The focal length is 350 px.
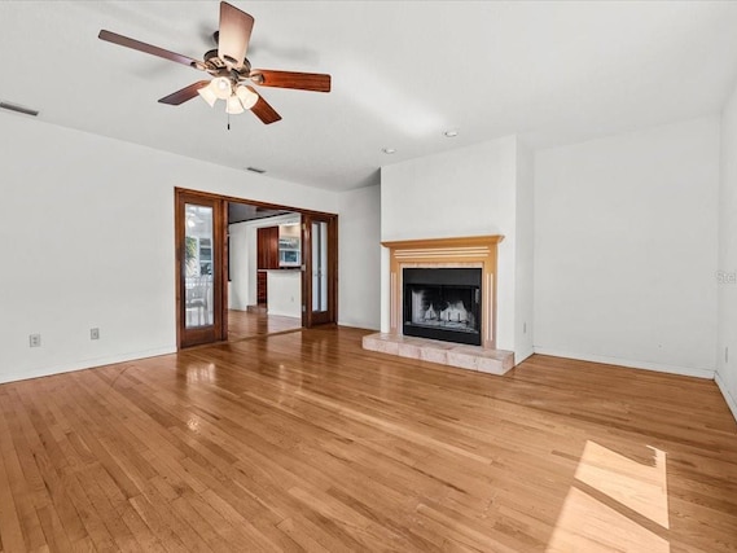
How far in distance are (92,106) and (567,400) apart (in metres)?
4.92

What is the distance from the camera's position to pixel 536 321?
4.45 m

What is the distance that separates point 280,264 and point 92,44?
21.3 feet

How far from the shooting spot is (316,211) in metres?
6.39

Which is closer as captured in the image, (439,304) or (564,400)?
(564,400)

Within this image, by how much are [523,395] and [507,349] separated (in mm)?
976

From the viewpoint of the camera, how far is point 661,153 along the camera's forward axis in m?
3.65

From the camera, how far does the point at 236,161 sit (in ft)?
15.7

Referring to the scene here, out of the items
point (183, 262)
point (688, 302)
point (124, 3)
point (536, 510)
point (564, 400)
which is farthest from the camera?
point (183, 262)

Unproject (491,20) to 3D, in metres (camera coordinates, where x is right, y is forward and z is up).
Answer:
(0.73, 2.06, 1.52)

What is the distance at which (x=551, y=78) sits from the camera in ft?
8.88

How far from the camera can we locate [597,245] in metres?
4.02

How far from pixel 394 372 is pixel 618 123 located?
3.46 meters

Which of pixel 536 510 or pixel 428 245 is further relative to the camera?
pixel 428 245

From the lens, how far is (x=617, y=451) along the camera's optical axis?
2.09 metres

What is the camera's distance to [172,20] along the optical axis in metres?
2.05

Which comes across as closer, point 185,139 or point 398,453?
point 398,453

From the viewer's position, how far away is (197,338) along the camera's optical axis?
190 inches

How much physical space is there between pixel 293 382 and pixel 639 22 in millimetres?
3678

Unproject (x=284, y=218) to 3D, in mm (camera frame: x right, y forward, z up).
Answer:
(-1937, 7950, 1338)

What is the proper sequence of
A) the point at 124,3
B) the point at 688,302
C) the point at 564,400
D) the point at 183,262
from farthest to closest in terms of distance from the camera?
1. the point at 183,262
2. the point at 688,302
3. the point at 564,400
4. the point at 124,3

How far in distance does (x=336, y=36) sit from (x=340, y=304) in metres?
5.05

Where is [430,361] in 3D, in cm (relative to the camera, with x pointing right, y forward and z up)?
(72, 404, -100)
